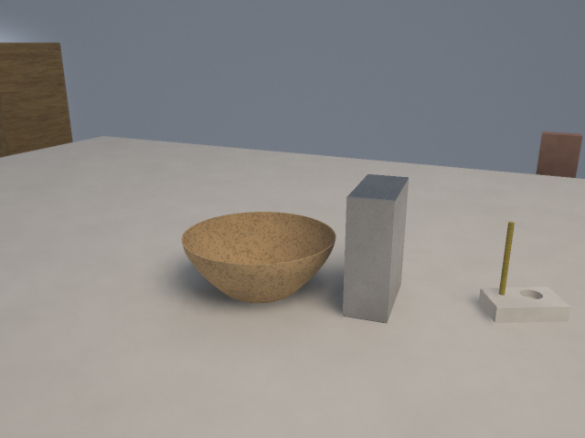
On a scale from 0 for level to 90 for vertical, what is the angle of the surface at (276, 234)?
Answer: 57 deg
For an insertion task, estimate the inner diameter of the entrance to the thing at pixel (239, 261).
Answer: 6 inches
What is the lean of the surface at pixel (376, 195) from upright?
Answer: 88 deg
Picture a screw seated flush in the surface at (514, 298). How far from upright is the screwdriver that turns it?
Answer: 0 deg
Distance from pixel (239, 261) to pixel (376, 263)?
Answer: 7 inches
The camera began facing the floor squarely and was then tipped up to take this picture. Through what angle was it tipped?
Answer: 72 deg
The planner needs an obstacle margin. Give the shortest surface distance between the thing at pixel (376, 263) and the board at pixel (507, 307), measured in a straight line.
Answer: 3 inches
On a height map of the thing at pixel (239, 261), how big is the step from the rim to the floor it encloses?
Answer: 2 inches
